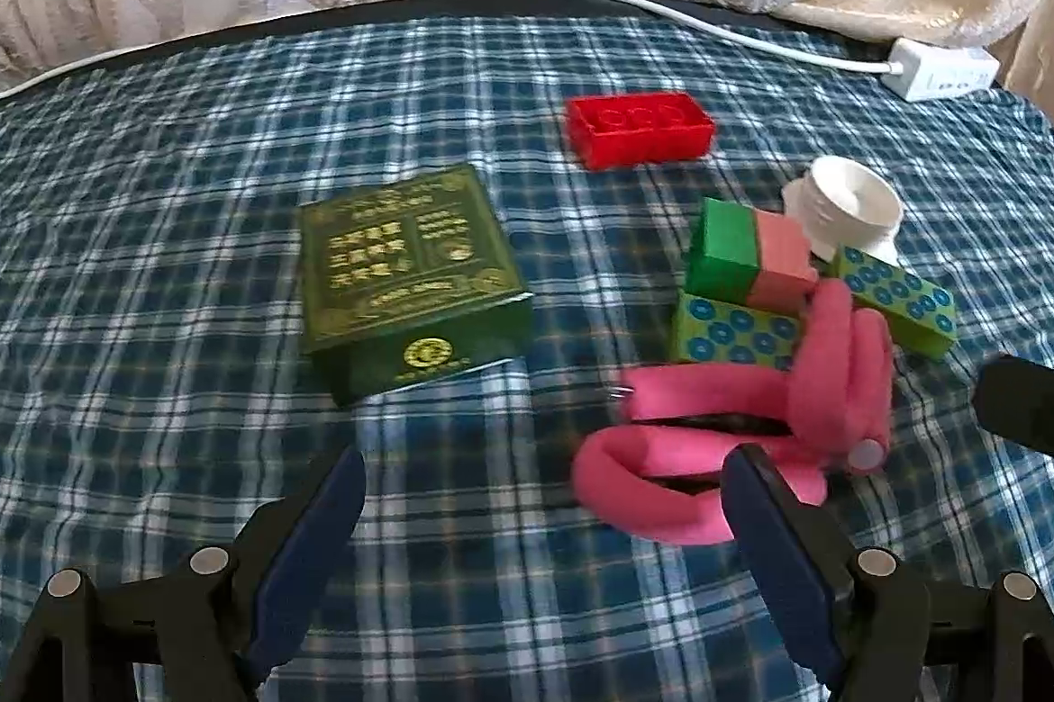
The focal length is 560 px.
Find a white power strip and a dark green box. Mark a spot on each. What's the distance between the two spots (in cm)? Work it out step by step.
White power strip: pixel (931, 71), depth ~ 33.3 cm
Dark green box: pixel (414, 291), depth ~ 15.5 cm
Offset across the image ~ 38.8 cm
Depth offset = 33.3 - 15.5 = 17.8 cm
Straight-line distance = sqrt(offset across the image**2 + depth offset**2) = sqrt(38.8**2 + 17.8**2) = 42.7 cm
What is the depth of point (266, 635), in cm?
6.0
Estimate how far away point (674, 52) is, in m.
0.343
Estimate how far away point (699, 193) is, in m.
0.244
